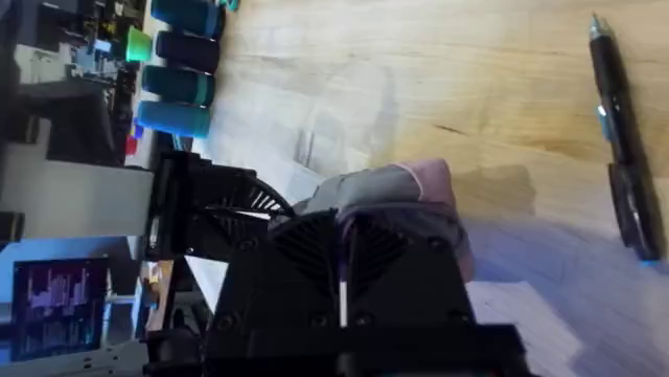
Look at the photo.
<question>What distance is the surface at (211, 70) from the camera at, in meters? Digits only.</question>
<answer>0.875</answer>
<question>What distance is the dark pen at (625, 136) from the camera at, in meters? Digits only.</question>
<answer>0.212</answer>
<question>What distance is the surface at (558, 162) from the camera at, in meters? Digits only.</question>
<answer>0.245</answer>
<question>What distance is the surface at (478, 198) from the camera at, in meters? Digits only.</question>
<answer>0.291</answer>
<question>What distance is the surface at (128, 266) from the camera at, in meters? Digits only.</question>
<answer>1.875</answer>
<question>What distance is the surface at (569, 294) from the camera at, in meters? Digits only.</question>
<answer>0.233</answer>
